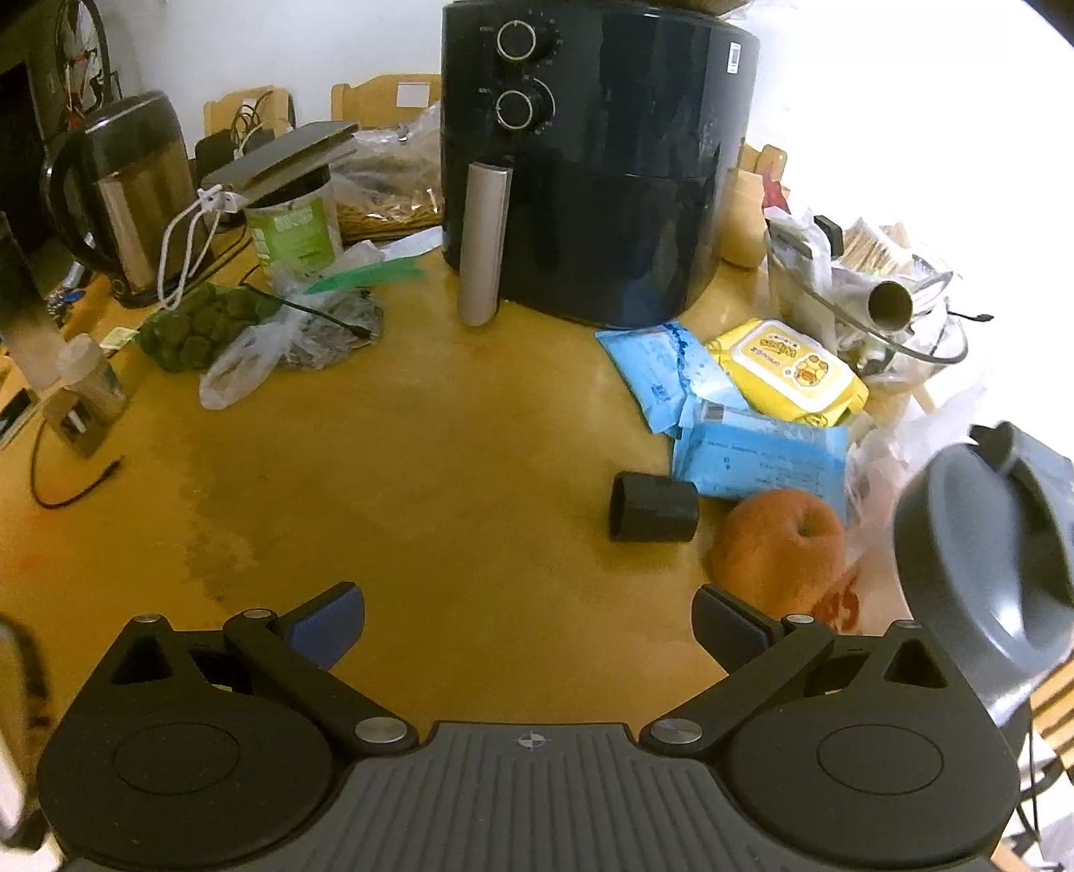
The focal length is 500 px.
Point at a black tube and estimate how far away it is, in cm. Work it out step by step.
Position in the image: (653, 507)
Opposite edges: (651, 543), (658, 475)
Size in pixels = √((658 − 651)² + (543 − 475)²) = 68 px
Real size ≈ 4.0 cm
Depth = focal length × real size / size in pixels = 500 × 4.0 / 68 = 29.4 cm
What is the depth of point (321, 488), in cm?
32.0
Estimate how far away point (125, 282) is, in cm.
43.8
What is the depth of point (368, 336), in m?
0.41
